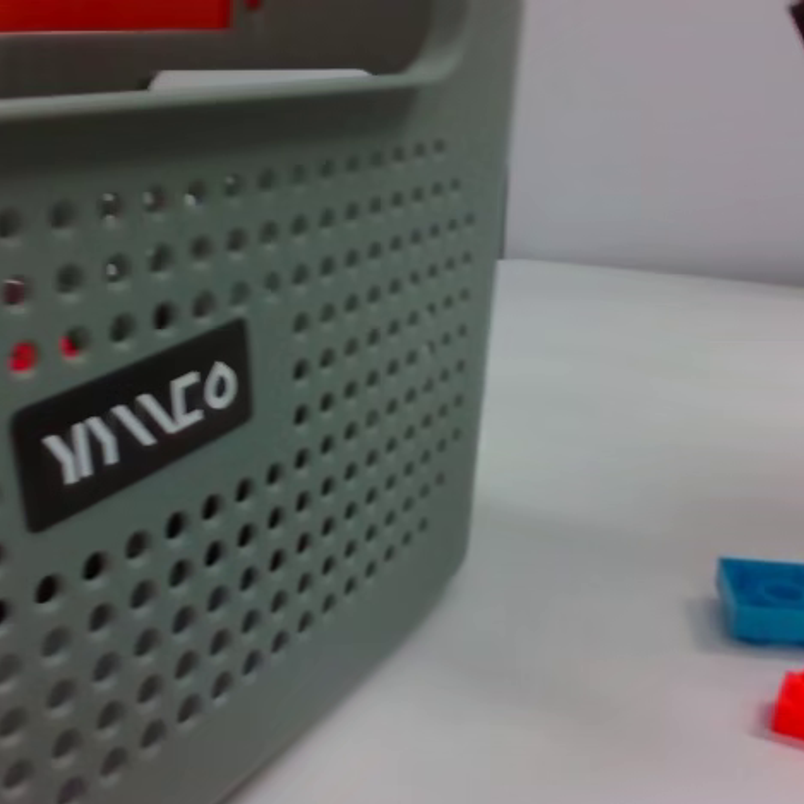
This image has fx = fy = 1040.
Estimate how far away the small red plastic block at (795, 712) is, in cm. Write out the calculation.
True span ≈ 1.6 cm
Endpoints: (795, 672), (795, 738)
Span in pixels = 738 - 672 = 66 px
Distance from the camera = focal length × true span / span in pixels = 1040 × 1.6 / 66 = 25.2 cm
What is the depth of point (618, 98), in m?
0.761
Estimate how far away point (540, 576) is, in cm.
34.4
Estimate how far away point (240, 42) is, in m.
0.374
